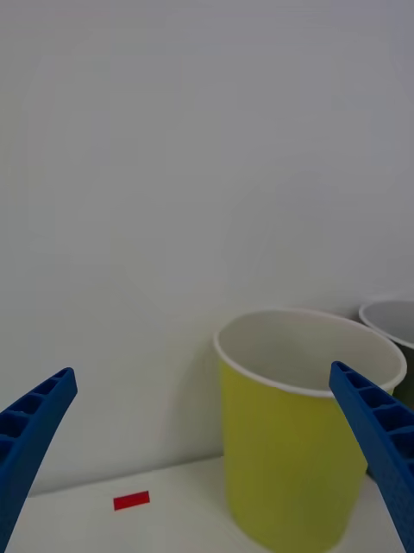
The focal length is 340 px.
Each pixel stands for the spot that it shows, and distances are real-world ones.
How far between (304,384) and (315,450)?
0.584 feet

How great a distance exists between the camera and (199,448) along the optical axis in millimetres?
509

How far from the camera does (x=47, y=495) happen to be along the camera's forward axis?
17.24 inches

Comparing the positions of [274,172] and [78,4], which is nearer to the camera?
[78,4]

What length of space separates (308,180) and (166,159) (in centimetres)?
19.2

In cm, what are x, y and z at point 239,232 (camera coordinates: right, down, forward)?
(4.3, -5.9, 43.8)

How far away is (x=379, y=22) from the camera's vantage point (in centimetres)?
42.0

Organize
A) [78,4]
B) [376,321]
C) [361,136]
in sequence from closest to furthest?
1. [78,4]
2. [361,136]
3. [376,321]

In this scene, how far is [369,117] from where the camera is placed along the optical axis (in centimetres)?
45.1

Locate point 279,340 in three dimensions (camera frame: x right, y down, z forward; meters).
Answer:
(0.105, 0.088, 0.485)

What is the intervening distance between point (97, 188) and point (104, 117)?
74mm

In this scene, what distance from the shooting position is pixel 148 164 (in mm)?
383

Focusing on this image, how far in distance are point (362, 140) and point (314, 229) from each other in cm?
13.5

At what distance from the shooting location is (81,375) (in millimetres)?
424

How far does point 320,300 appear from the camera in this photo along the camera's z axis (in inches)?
19.94

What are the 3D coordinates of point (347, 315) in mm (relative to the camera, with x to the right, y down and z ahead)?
(223, 59, 533)

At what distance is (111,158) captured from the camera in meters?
0.37

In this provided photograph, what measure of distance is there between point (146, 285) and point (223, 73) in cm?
26.1

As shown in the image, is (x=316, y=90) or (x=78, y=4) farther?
(x=316, y=90)

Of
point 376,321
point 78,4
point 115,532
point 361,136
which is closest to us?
point 78,4

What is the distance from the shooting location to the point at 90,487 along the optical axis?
17.77 inches

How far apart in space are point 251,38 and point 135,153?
186 mm

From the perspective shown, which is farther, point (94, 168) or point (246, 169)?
point (246, 169)
